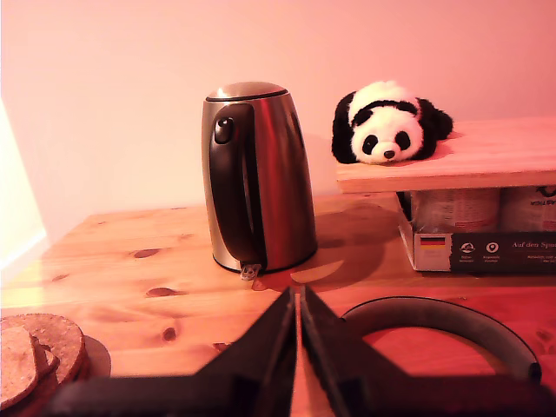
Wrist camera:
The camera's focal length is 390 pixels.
Next: overall length of the handle at <232, 162>. In millimetres, please. Leave out the unit.

182

What's the grasp width for the handle at <232, 162> in millimetres? Leave out the unit.

48

Looking at this photo, what's the depth of the handle at <232, 162> in millimetres? Leave out the unit.

405

